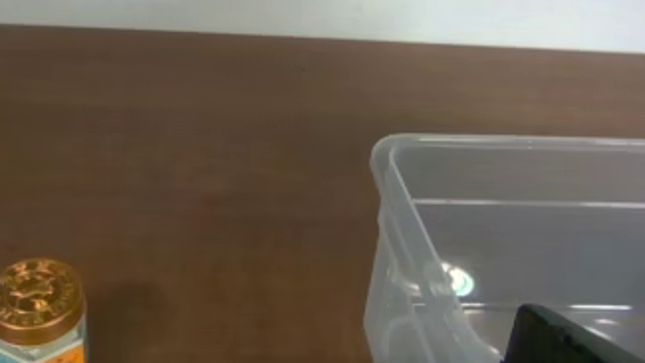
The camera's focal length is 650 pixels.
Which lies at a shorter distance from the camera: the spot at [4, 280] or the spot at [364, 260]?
The spot at [4, 280].
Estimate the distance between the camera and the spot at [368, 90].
552 millimeters.
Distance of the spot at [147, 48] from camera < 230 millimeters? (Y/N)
N.
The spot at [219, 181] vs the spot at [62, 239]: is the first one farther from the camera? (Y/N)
Y.
